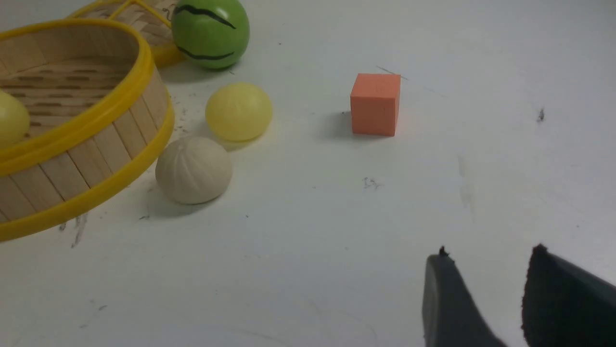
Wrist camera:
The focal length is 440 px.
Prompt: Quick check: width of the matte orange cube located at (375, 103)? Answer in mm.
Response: 37 millimeters or so.

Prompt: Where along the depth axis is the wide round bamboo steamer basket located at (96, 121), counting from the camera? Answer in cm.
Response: 29.7 centimeters from the camera.

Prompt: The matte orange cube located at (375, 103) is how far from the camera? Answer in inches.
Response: It's 12.9 inches away.

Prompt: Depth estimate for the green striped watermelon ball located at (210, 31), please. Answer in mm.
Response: 410 millimeters or so.

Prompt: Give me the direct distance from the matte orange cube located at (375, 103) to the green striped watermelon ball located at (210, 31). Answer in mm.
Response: 184 millimeters or so.

